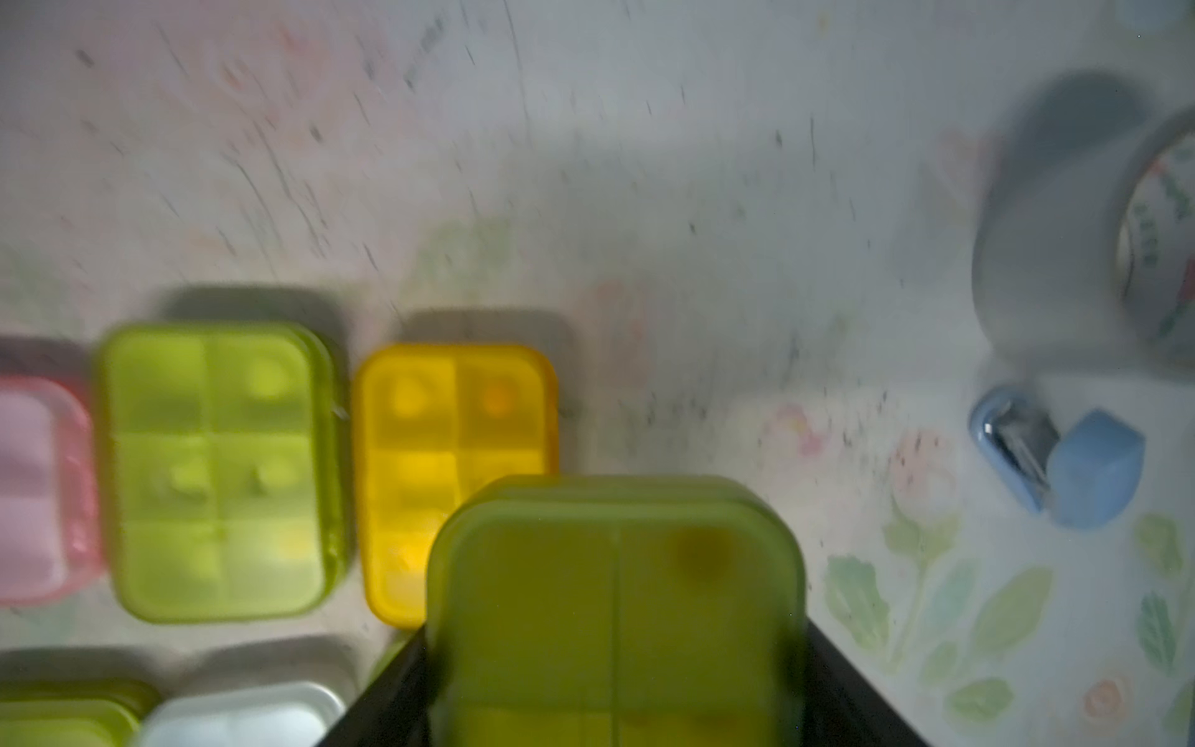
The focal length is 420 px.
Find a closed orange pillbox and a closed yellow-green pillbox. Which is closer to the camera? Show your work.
Closed orange pillbox: pixel (413, 466), depth ≈ 14.9 cm
Closed yellow-green pillbox: pixel (615, 601), depth ≈ 7.1 cm
Depths: 7.1 < 14.9
Closer: closed yellow-green pillbox
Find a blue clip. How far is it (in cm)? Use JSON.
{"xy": [1060, 466], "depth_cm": 16.9}
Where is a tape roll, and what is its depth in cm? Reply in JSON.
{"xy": [1087, 258], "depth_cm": 17.0}
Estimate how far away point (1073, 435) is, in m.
0.167
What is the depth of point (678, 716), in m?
0.071
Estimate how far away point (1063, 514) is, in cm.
18.5
